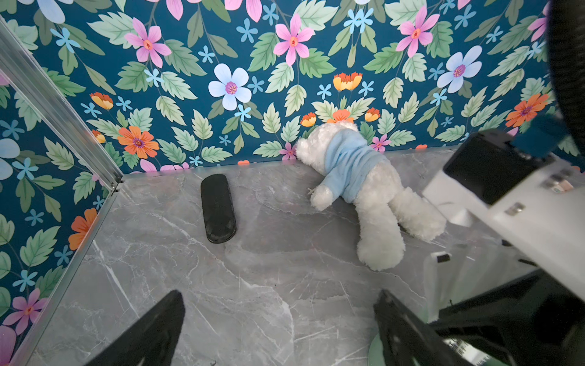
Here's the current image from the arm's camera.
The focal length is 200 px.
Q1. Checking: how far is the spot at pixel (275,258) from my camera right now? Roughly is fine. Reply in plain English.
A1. The estimated depth of the spot at pixel (275,258) from the camera is 38 cm.

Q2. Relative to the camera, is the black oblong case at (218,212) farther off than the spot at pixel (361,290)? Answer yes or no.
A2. Yes

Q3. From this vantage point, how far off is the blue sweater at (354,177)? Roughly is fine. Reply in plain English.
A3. The distance from the camera to the blue sweater at (354,177) is 38 cm.

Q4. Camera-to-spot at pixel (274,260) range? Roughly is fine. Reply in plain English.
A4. Along the camera's viewing axis, the spot at pixel (274,260) is 37 cm out.

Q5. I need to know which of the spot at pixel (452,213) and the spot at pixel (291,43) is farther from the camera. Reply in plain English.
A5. Of the spot at pixel (452,213) and the spot at pixel (291,43), the more distant from the viewpoint is the spot at pixel (291,43).

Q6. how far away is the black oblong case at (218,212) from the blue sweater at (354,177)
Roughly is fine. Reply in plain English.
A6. A string stretched from the blue sweater at (354,177) to the black oblong case at (218,212) would measure 27 cm.

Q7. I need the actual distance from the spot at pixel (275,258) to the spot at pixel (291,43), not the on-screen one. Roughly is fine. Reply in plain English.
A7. In the real scene, the spot at pixel (275,258) and the spot at pixel (291,43) are separated by 38 cm, point to point.

